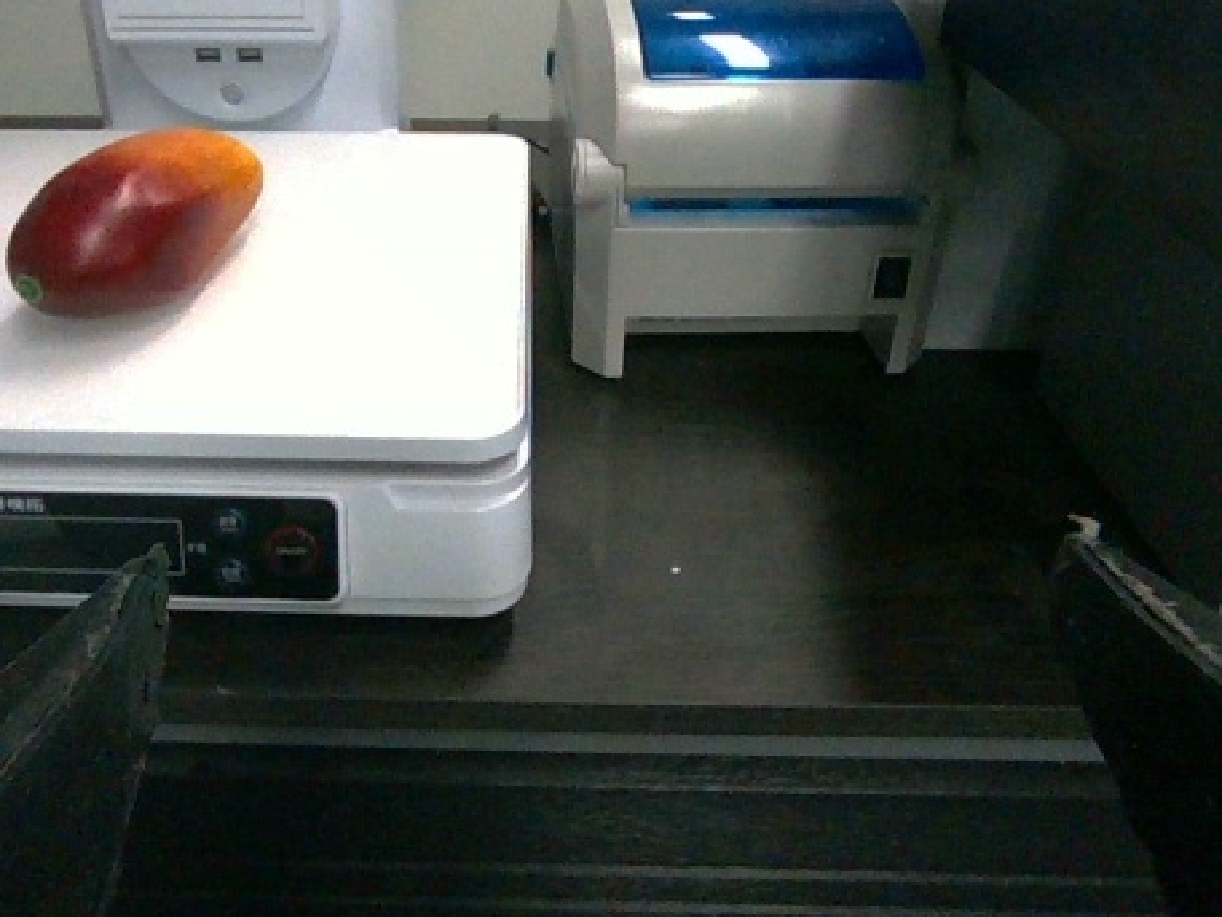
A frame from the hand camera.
How long do you think the mango is? Use a full sentence. The real-world length of the mango comes to approximately 9.9 cm.
Which object, the white-and-blue machine or the mango, has more distance to the camera? Use a full sentence. Between the white-and-blue machine and the mango, the more distant from the lens is the white-and-blue machine.
What's the 3D distance the mango to the white-and-blue machine? Use a full sentence. The mango and the white-and-blue machine sit about 26.5 cm from each other.
